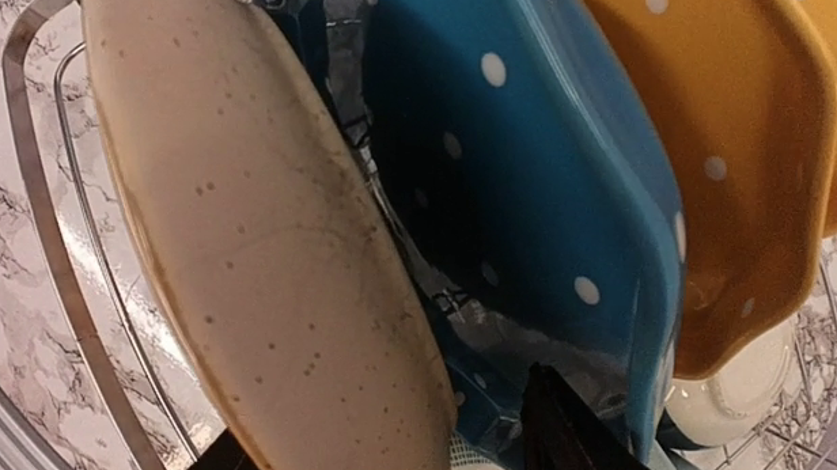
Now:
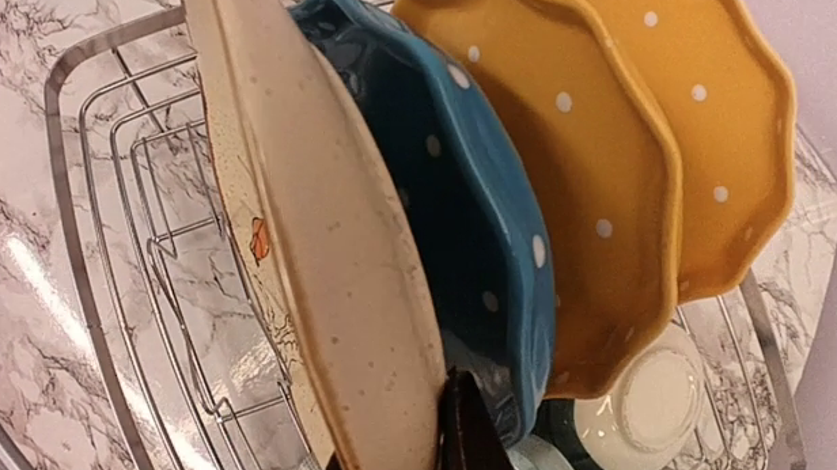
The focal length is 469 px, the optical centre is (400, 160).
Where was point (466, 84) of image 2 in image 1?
out of view
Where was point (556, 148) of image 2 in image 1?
[648, 63]
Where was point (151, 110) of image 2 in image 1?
hidden
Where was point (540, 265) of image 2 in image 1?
[681, 262]
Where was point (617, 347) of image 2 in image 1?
[729, 321]
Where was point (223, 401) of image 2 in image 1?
hidden
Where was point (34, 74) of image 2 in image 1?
hidden
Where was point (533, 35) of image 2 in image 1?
out of view
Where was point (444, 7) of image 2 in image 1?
out of view
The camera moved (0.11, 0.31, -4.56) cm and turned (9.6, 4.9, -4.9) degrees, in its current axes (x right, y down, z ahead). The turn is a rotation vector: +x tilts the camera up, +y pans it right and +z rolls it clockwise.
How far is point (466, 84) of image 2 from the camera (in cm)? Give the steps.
Match in image 1: out of view, so can't triangulate
Depth ≈ 11.3 cm
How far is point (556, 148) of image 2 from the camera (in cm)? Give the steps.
Match in image 1: (648, 63)
Lens distortion: too large to triangulate
Depth ≈ 16.7 cm
